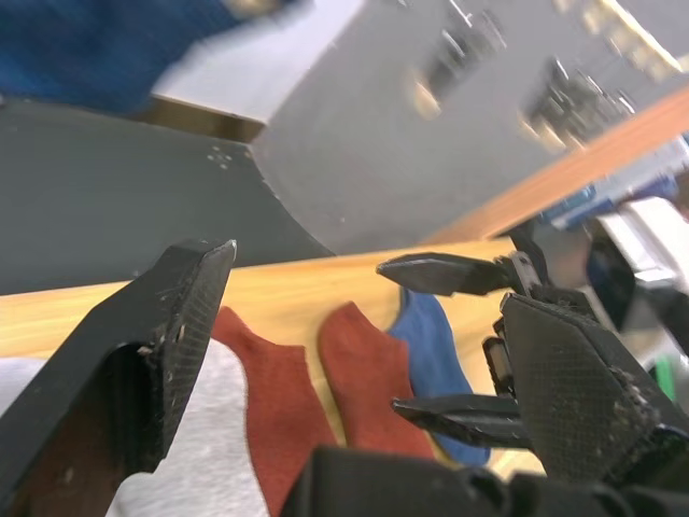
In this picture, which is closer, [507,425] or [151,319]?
[151,319]

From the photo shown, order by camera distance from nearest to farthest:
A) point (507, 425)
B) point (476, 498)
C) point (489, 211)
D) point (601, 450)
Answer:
point (476, 498)
point (601, 450)
point (507, 425)
point (489, 211)

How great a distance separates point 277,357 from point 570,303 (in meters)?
0.190

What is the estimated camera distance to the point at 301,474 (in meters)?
0.047

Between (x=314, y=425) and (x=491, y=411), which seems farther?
(x=314, y=425)

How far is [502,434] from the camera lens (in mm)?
160

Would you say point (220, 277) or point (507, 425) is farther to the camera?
point (507, 425)

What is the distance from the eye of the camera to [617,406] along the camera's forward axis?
0.066 meters

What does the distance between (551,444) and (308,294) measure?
28.3 cm

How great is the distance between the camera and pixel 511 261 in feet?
0.702

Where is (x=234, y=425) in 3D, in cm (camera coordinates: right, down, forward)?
(-6.6, 9.8, 24.7)

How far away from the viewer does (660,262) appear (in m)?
0.160

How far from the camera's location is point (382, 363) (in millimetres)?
351

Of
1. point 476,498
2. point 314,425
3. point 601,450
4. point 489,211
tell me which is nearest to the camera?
point 476,498

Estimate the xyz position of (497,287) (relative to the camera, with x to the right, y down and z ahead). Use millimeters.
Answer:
(78, 15, 217)

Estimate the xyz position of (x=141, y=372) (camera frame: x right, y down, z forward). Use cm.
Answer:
(-3.0, 1.7, 6.1)

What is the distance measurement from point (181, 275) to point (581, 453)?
7.6 cm

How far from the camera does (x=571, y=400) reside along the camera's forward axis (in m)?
0.077

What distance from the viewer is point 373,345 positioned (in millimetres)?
355

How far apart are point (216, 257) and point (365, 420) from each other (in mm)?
259

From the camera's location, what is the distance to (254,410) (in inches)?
10.47

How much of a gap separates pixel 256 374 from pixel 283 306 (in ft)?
0.224

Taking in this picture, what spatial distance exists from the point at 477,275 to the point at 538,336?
12.9cm
